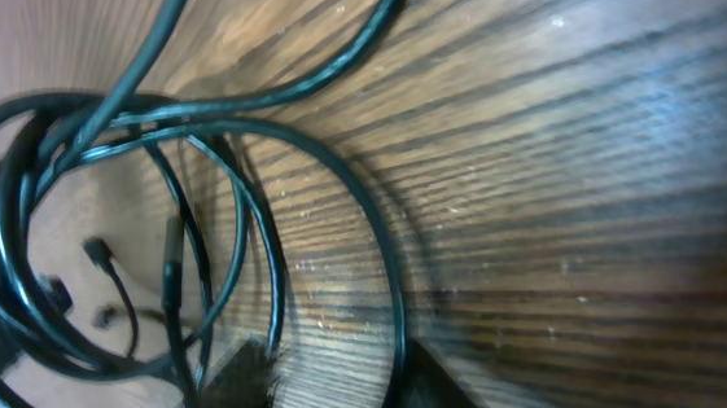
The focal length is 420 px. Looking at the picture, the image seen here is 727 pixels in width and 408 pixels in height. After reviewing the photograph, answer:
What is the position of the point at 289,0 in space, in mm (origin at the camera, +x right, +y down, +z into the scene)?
(-18, -51, 104)

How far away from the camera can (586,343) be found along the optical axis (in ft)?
0.258

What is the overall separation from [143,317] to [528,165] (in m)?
0.273

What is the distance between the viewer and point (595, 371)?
7.9 centimetres

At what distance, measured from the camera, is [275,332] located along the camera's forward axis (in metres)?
0.149

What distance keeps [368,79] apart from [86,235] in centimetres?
31.3

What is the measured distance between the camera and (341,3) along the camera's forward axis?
0.306 feet

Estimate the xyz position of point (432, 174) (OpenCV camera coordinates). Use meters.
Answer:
(0.015, -0.006, 0.090)

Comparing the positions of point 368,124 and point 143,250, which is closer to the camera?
point 368,124

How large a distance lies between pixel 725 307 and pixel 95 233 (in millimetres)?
340

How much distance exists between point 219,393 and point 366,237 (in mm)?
54

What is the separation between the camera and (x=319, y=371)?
143 mm

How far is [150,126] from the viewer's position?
0.136 metres

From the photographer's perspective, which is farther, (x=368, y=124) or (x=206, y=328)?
(x=206, y=328)

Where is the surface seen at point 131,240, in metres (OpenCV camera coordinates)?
(-0.136, 0.021, 0.240)

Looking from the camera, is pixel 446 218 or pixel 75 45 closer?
pixel 446 218

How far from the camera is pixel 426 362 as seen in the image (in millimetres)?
79

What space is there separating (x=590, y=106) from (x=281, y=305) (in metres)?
0.111

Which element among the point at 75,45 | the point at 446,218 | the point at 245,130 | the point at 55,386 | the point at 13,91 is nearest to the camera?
the point at 446,218

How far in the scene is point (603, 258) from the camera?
0.073 m

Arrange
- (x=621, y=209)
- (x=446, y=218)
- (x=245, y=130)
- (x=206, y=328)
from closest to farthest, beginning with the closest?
1. (x=621, y=209)
2. (x=446, y=218)
3. (x=245, y=130)
4. (x=206, y=328)

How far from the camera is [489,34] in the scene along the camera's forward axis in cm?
7.4
